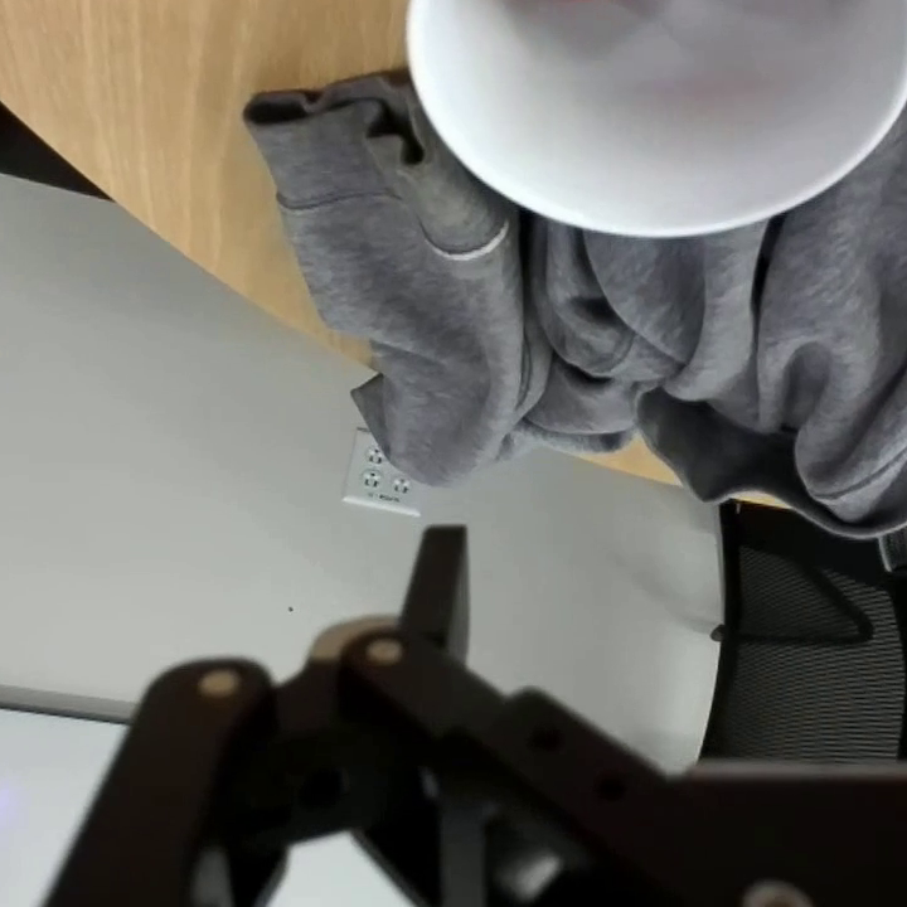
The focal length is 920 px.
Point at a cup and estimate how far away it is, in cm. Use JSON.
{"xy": [659, 117], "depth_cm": 21.7}
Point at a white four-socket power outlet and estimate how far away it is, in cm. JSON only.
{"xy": [396, 499], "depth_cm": 150.3}
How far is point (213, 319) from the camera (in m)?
1.502
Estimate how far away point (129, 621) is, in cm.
132.3
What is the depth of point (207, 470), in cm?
142.0
